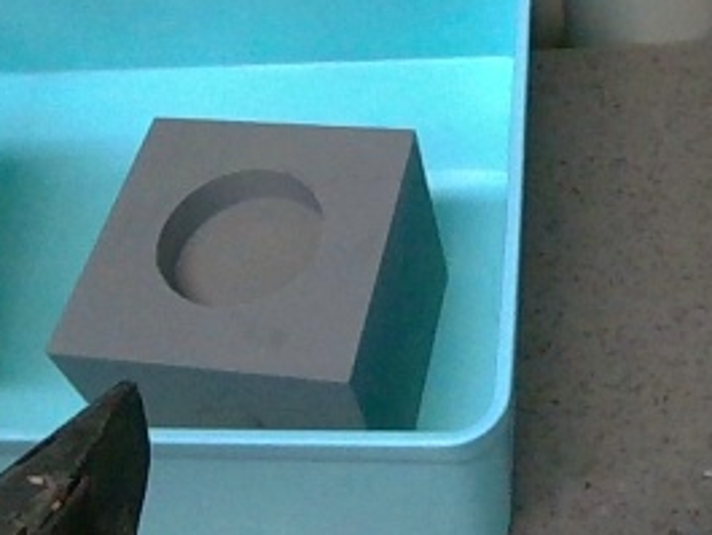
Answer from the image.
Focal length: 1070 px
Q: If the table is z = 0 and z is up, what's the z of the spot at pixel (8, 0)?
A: 4.6 cm
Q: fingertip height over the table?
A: 23.4 cm
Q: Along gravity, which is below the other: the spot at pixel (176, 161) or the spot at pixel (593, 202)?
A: the spot at pixel (593, 202)
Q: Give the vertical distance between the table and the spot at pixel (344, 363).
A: 8.2 cm
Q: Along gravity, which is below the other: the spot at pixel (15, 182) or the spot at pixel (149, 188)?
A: the spot at pixel (15, 182)
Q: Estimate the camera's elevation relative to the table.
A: 32.5 cm
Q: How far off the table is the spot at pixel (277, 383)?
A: 7.8 cm
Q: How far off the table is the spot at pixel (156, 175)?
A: 8.2 cm
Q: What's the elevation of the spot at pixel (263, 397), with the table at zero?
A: 7.2 cm
